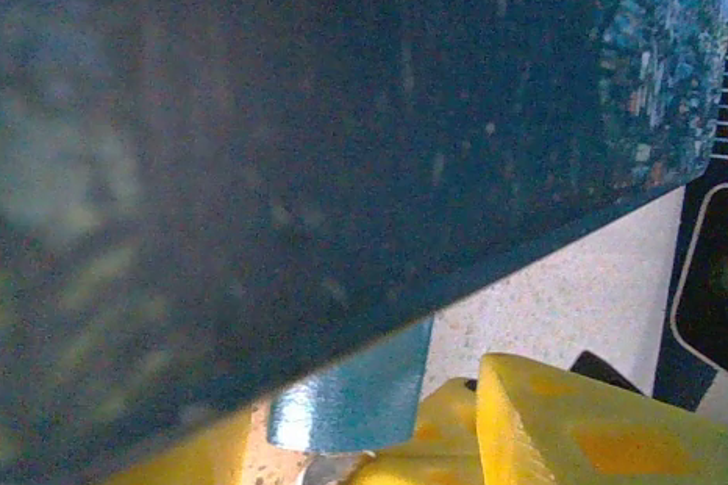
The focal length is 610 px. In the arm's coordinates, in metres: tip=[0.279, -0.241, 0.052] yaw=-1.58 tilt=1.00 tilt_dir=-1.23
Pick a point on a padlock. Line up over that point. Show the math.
Padlock: pixel (347, 396)
Going straight down, the gripper lands at: (362, 384)
Error right in the picture ≈ -0.006 m
Error up in the picture ≈ 0.002 m
Picture right, in the arm's axes = (cos(yaw), sin(yaw)) = (cos(-1.58), sin(-1.58)) = (-0.009, -1.000)
Picture up, in the arm's axes = (-sin(yaw), cos(yaw)) = (1.000, -0.009)
Move = error right × picture right + error up × picture up = -0.006 × (-0.009, -1.000) + 0.002 × (1.000, -0.009) = (0.002, 0.006) m
Goal = tip + move = (0.279, -0.241) + (0.002, 0.006) = (0.281, -0.235) m
Distance to move = √(0.002² + 0.006²) = 0.006 m
Lined up before moving (within 0.02 m)? 0.006 < 0.02, so yes
